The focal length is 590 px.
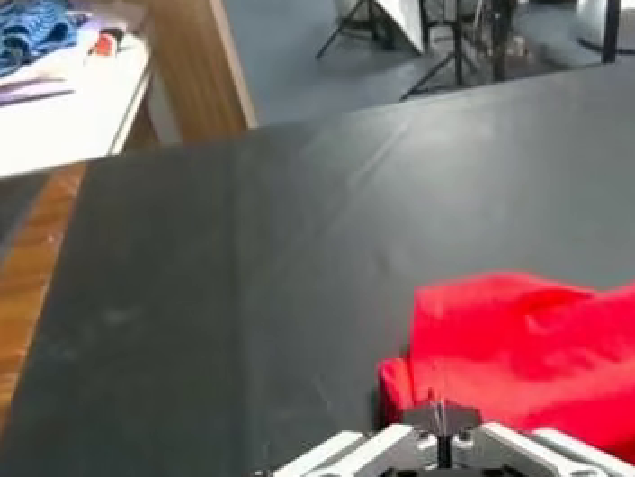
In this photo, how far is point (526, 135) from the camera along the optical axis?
51.2 cm

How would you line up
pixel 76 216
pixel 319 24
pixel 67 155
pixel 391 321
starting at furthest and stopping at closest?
pixel 319 24 > pixel 67 155 > pixel 76 216 > pixel 391 321

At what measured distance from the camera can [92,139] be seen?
27.96 inches

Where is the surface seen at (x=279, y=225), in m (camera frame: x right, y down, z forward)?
(-0.027, -0.009, 0.464)

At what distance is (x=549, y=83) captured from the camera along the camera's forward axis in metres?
0.590

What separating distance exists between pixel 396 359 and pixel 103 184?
364 mm

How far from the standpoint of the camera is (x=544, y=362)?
0.900 feet

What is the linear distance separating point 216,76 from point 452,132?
24.80 inches

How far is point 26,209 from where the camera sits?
0.562m

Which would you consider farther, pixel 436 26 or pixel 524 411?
pixel 436 26

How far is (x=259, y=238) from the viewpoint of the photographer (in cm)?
45.5

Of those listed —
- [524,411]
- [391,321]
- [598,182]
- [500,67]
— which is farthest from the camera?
[500,67]

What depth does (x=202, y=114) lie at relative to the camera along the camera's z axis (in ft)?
3.874

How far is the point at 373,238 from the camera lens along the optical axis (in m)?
0.427

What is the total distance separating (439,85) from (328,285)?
2458 millimetres

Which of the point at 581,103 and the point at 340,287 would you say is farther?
the point at 581,103

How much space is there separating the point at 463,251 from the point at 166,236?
0.231 metres

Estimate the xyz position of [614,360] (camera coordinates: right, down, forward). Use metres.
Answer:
(0.143, 0.059, 0.265)

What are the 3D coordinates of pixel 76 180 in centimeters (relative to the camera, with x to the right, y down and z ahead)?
(-21.9, -5.2, 59.2)

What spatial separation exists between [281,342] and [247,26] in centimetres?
409.6

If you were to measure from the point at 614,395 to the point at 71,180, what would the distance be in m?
0.515

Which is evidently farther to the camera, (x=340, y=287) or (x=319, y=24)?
(x=319, y=24)

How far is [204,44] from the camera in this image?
1054 mm
